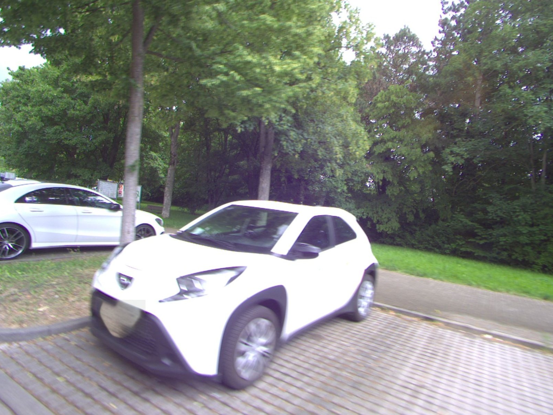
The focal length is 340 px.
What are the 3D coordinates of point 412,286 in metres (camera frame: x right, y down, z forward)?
(2.86, 1.60, 7.04)

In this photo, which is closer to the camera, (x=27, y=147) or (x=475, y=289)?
(x=475, y=289)

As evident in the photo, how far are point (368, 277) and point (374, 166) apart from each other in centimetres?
1890

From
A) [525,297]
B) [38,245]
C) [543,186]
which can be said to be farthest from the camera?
[543,186]

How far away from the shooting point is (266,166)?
13812 mm

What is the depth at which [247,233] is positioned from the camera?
5026mm

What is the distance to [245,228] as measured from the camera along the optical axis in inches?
190

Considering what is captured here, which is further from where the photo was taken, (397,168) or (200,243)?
(397,168)

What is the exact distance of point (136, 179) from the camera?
569 cm

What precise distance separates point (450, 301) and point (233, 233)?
4.26 meters

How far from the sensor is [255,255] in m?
3.15

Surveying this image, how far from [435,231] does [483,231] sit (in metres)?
3.05

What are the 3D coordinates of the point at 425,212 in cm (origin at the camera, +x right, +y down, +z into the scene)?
(1132, 39, 2549)

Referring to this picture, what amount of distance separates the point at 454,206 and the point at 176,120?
21.9 metres

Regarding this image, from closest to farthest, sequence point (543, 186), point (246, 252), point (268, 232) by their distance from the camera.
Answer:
point (246, 252) → point (268, 232) → point (543, 186)

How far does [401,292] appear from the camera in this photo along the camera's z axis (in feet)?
20.9

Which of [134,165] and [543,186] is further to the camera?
[543,186]

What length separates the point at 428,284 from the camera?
7.45 m

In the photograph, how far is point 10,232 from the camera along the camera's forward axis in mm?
6432

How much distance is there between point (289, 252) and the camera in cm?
323

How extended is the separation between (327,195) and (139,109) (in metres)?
16.9

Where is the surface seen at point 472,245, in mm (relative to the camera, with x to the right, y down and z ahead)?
(12100, 2217, 20540)

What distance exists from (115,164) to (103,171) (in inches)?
339
